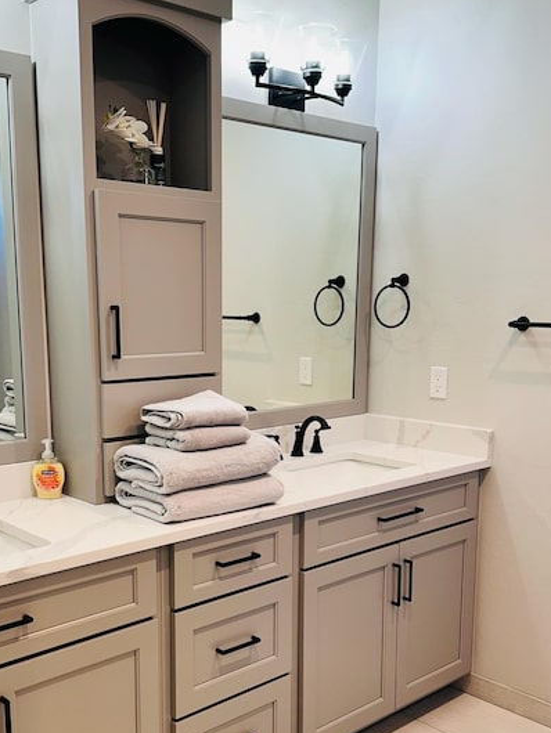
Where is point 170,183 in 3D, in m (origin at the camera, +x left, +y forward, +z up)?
(0.32, 2.60, 0.55)

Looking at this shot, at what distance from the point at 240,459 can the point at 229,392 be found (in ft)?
1.86

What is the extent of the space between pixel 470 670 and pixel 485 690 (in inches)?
3.4

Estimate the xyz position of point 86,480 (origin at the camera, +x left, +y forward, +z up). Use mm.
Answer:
(512, 2241, -309)

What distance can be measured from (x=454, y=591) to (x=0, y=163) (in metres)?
1.98

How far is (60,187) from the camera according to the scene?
2.24 m

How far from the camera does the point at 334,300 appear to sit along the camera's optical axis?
10.4 ft

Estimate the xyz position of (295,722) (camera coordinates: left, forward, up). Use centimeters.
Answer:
(-6, 236, -103)

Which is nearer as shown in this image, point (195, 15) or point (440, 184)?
point (195, 15)

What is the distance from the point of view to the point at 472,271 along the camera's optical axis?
2.98 m

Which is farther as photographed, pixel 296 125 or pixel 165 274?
pixel 296 125

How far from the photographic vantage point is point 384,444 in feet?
10.5

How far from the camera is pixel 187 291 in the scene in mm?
2408

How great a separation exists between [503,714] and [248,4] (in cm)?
253

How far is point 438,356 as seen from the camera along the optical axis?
309 centimetres

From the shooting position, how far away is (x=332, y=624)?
2447 millimetres

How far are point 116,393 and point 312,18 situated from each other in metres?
1.58

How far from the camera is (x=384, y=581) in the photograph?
2.60 m

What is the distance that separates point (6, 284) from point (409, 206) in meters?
1.55

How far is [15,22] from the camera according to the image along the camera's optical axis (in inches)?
89.5

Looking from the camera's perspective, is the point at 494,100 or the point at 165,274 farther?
the point at 494,100
